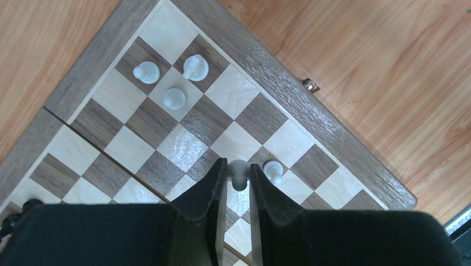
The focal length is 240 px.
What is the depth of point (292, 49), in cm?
19.9
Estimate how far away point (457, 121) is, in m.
0.217
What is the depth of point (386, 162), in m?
0.227
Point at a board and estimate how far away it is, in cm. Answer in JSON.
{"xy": [183, 145], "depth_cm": 19.1}
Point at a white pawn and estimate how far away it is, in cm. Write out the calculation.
Pixel: (272, 170)
Edge pixels: (267, 162), (282, 180)
Span in pixels = √((282 - 267)² + (180 - 162)²) = 23 px
True span ≈ 1.9 cm
Depth = focal length × true span / span in pixels = 240 × 1.9 / 23 = 19.8 cm
